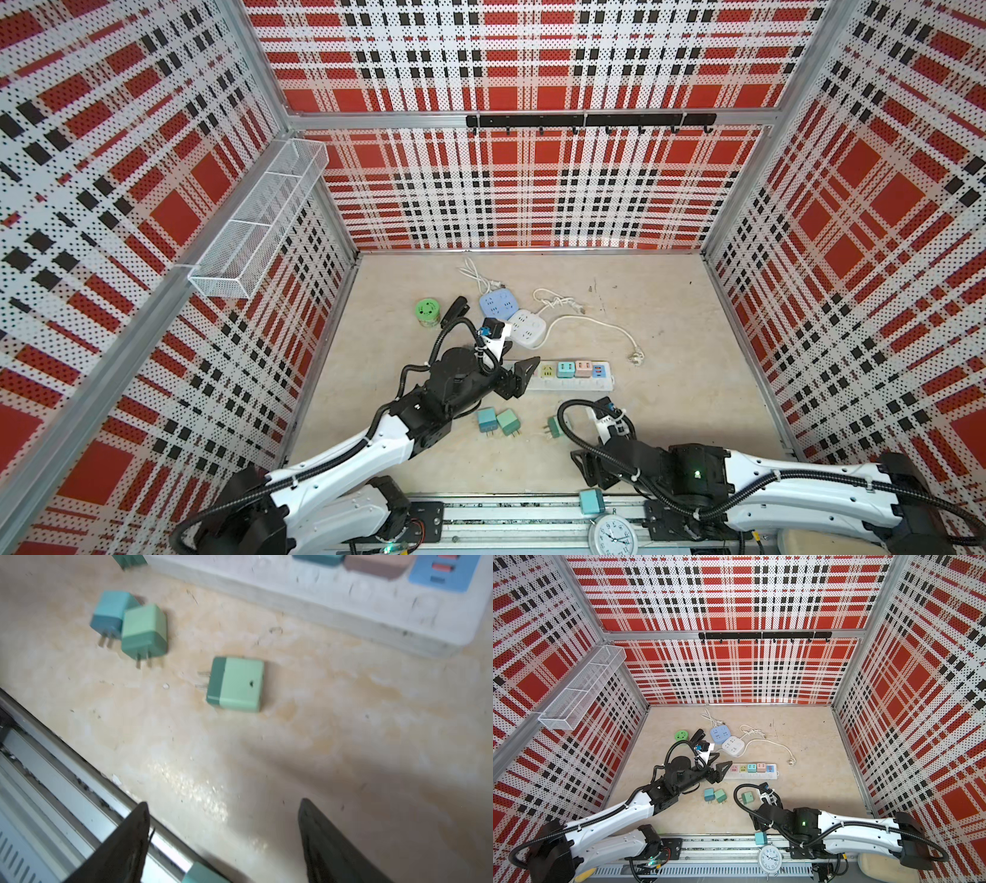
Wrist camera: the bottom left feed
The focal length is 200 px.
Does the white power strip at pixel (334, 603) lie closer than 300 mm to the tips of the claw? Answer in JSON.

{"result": true}

